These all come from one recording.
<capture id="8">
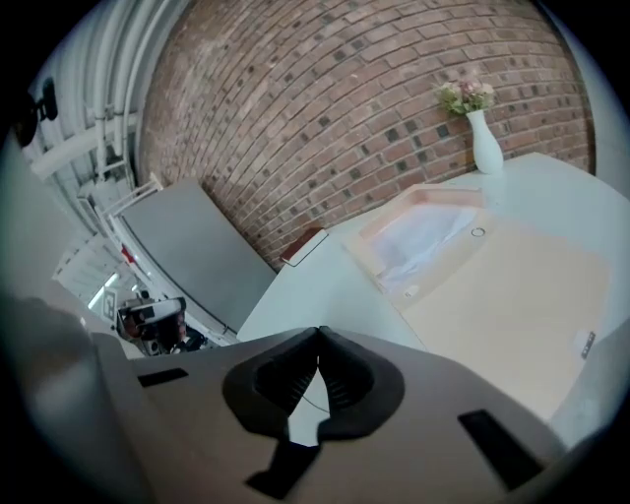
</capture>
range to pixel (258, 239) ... 42.7 inches
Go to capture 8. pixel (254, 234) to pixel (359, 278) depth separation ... 26.9 inches
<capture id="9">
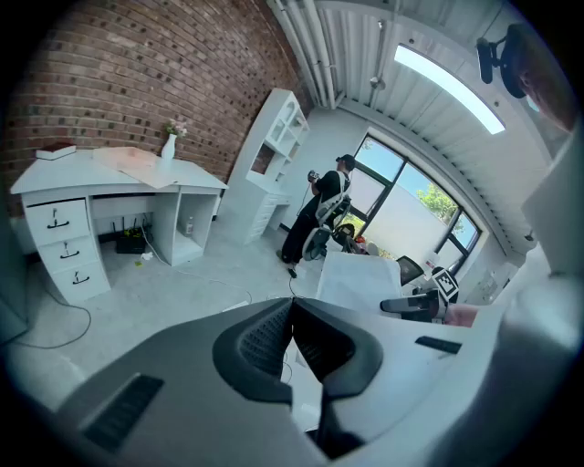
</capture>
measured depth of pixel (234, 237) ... 73.7 inches
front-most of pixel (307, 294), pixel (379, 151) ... Pixel (307, 294)
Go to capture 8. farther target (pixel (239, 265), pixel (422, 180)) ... Pixel (239, 265)
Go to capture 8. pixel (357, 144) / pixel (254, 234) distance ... 35.4 inches
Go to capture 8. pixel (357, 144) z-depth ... 20.3 inches
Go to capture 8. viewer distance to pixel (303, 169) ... 25.8 inches
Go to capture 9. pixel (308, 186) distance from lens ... 106.5 inches
